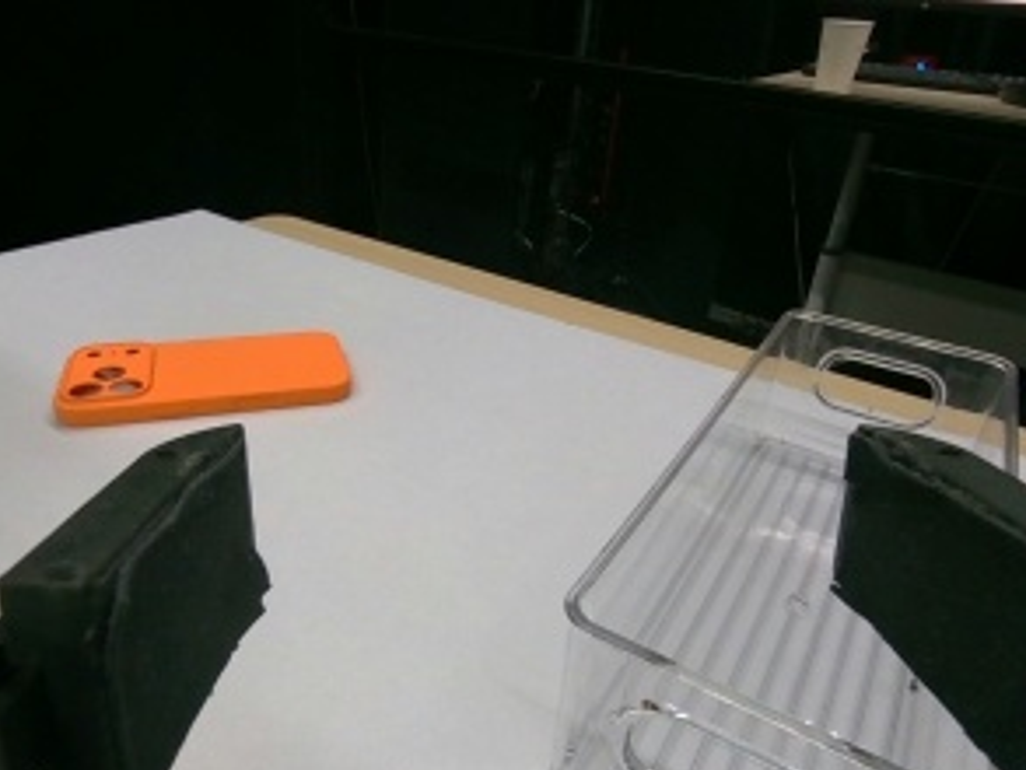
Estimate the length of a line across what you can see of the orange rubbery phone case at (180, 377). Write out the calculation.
Real span ≈ 15.0 cm
Edge pixels: (56, 388), (346, 364)
Span in the image = sqrt((346 - 56)^2 + (388 - 364)^2) = 291 px
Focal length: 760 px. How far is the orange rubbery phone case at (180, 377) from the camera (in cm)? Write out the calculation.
Depth = focal length * real span / span in the image = 760 * 15.0 / 291 = 39.2 cm
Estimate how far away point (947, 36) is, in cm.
142.7
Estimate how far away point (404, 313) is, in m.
0.535
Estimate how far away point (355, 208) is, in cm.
170.7
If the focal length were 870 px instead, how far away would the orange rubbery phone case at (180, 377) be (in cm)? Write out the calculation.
Depth = focal length * real span / span in the image = 870 * 15.0 / 291 = 44.8 cm
